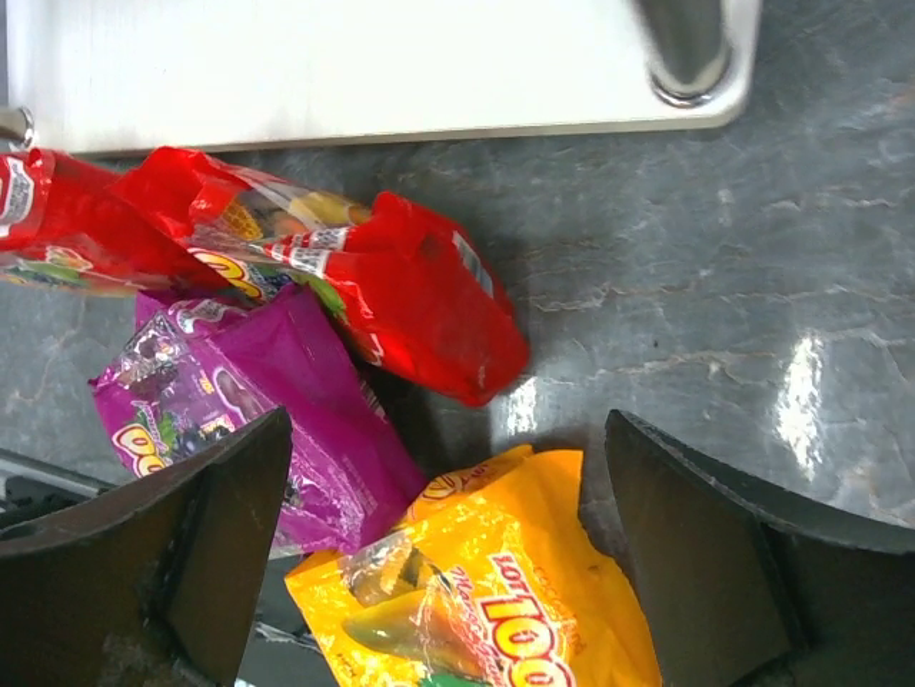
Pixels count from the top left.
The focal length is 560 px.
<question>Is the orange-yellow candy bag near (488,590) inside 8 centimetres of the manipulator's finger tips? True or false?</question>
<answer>false</answer>
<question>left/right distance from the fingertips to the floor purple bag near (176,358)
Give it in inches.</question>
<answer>left: 5.4 inches</answer>
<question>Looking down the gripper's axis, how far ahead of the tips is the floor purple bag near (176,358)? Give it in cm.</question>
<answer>approximately 9.5 centimetres</answer>
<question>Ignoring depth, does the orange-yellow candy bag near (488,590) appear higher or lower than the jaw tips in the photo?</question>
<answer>lower</answer>
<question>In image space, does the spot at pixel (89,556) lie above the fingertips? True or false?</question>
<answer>false</answer>
